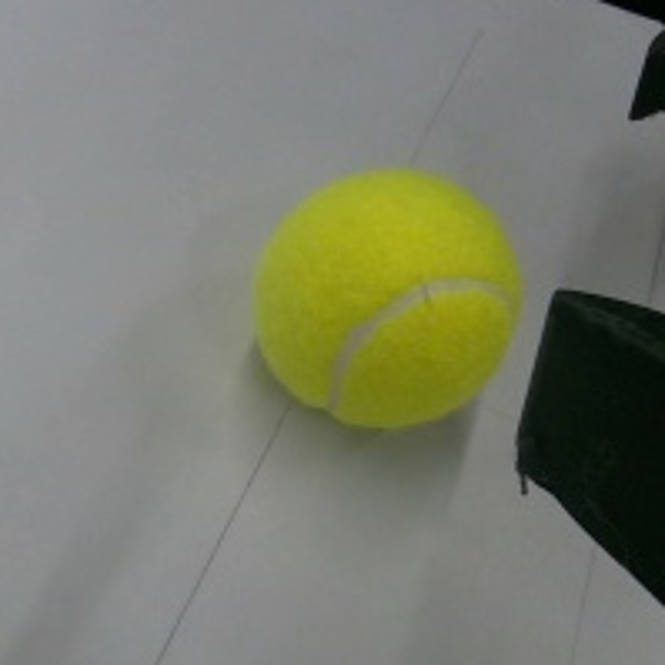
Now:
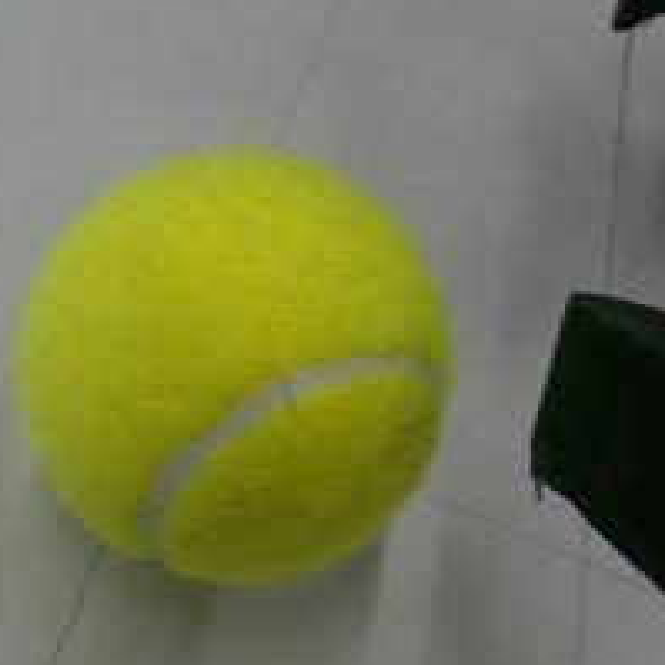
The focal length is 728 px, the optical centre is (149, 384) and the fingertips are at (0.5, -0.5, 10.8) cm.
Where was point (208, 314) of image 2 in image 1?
[385, 249]
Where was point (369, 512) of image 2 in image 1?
[466, 370]
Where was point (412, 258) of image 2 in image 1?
[499, 234]
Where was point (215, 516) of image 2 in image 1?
[378, 360]
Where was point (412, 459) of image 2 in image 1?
[493, 345]
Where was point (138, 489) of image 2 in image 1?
[336, 345]
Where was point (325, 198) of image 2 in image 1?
[451, 196]
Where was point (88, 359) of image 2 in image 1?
[314, 272]
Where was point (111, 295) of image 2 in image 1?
[329, 239]
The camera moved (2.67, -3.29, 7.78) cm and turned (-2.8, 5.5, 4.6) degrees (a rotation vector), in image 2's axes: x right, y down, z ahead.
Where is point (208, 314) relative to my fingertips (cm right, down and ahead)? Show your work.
In image 1: (385, 249)
Lens distortion: small
With the camera's turn undone = (385, 249) rotated by (2.8, -5.5, -4.6) degrees = (299, 200)
Parallax in y = 200 - 314 = -114 px
Pixels from centre = 200 - 384 = -184 px
Depth = (focal length × move down - pixels from centre × move ahead) / parallax = (728 × (-3.29) - (-184) × 7.78) / (-114) = (-2395.12 - (-1431.52)) / (-114) = -963.6 / (-114) = 8.5 cm
Right of the camera = (x - centre x) × depth / focal length = (208 - 149) × 8.5 / 728 = 0.7 cm
Down from the camera = (y - centre y) × depth / focal length = (314 - 384) × 8.5 / 728 = -0.8 cm
Offset = (right, down, depth) - fingertips = (0.7, -0.8, 8.5) - (0.5, -0.5, 10.8) = (0.2, -0.3, -2.3) cm
Between the fingers? maybe
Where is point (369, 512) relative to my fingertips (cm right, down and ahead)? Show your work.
In image 1: (466, 370)
Lens distortion: small
With the camera's turn undone = (466, 370) rotated by (2.8, -5.5, -4.6) degrees = (383, 314)
Parallax in y = 314 - 512 = -198 px
Pixels from centre = 314 - 384 = -70 px
Depth = (focal length × move down - pixels from centre × move ahead) / parallax = (728 × (-3.29) - (-70) × 7.78) / (-198) = (-2395.12 - (-544.6)) / (-198) = -1850.52 / (-198) = 9.3 cm
Right of the camera = (x - centre x) × depth / focal length = (369 - 149) × 9.3 / 728 = 2.8 cm
Down from the camera = (y - centre y) × depth / focal length = (512 - 384) × 9.3 / 728 = 1.6 cm
Offset = (right, down, depth) - fingertips = (2.8, 1.6, 9.3) - (0.5, -0.5, 10.8) = (2.3, 2.1, -1.5) cm
Between the fingers? maybe
